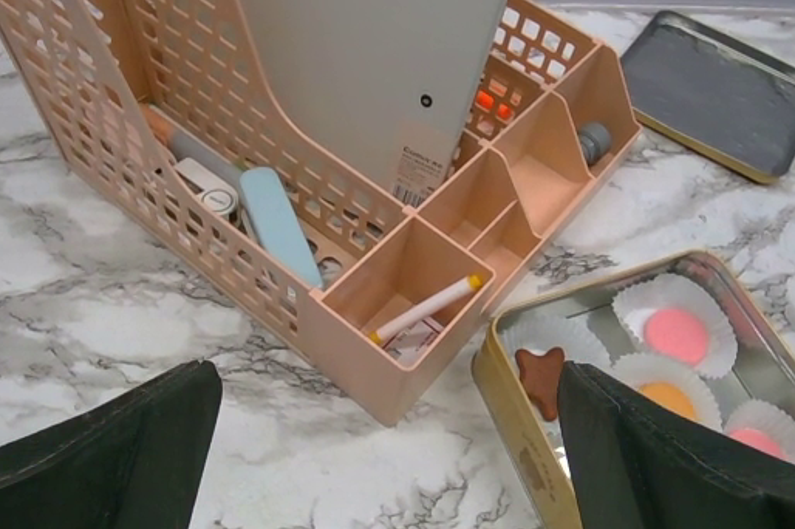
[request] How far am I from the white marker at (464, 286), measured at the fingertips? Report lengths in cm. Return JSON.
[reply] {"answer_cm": 20.8}
